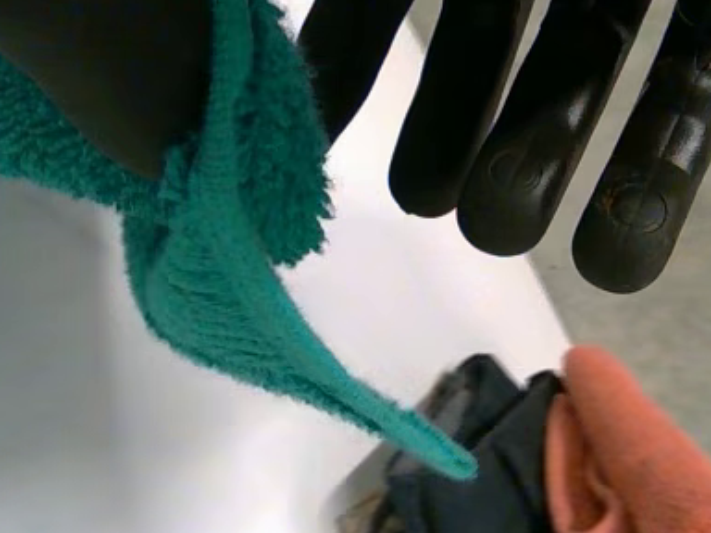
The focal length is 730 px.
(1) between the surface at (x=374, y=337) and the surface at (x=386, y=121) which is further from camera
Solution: The surface at (x=386, y=121) is further away.
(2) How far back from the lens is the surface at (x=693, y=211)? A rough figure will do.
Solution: That's 657 mm.
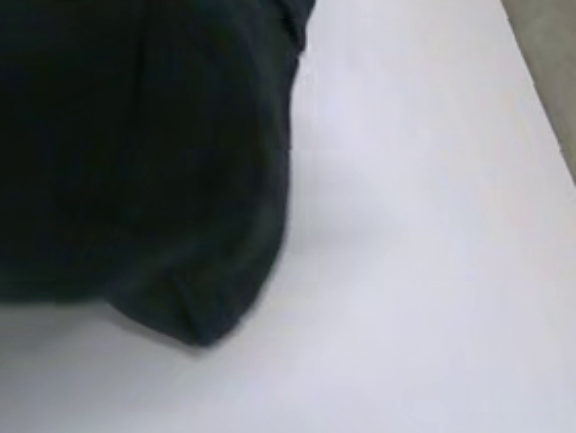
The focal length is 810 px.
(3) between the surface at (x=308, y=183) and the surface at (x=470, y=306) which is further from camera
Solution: The surface at (x=470, y=306) is further away.
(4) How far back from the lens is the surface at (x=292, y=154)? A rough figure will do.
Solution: That's 329 mm.
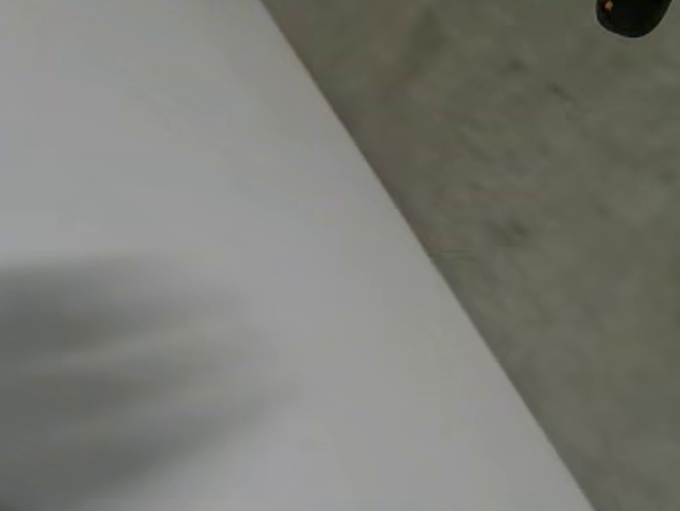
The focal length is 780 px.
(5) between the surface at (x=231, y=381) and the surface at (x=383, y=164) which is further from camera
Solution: The surface at (x=383, y=164) is further away.
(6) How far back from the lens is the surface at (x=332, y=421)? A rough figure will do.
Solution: That's 380 mm.
